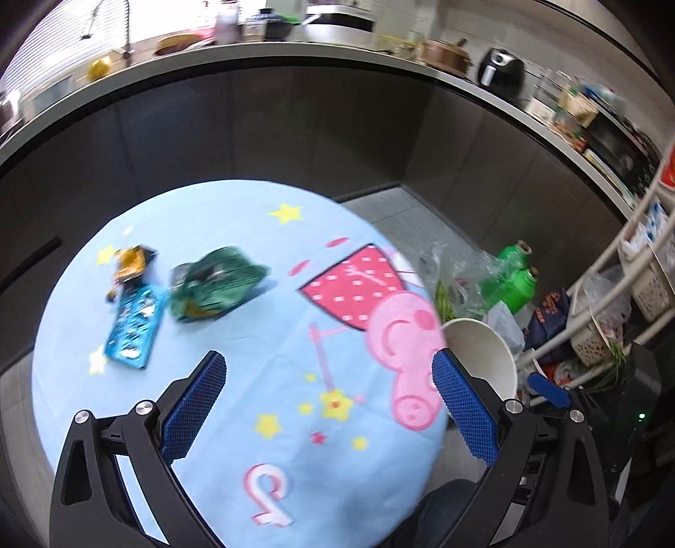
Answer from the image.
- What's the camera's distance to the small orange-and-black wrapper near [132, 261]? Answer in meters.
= 0.247
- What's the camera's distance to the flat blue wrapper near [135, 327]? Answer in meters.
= 0.221
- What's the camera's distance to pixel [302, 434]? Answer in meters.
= 0.203
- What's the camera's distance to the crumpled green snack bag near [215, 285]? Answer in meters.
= 0.254
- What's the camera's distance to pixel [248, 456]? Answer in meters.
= 0.183
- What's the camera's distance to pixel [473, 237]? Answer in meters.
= 1.264
